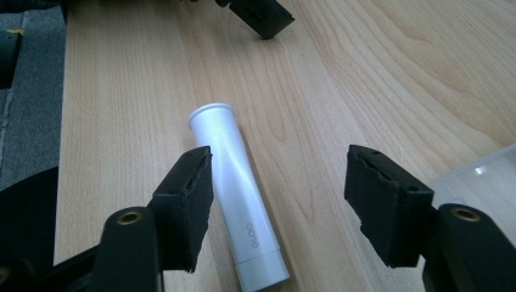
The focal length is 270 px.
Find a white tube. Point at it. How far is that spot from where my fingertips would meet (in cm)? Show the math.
Where the fingertips would meet: pixel (278, 161), depth: about 11.2 cm
White tube: pixel (262, 270), depth: about 10.5 cm
Ahead = object depth - fingertip depth = 10.5 - 11.2 = -0.7 cm
Right of the fingertips: about -0.7 cm
Down from the fingertips: about 4.3 cm
Straight-line distance = sqrt(ahead^2 + right^2 + down^2) = sqrt((-0.7)^2 + (-0.7)^2 + 4.3^2) = 4.4 cm
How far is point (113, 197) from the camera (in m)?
0.138
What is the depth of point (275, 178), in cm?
14.4
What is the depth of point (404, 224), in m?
0.070
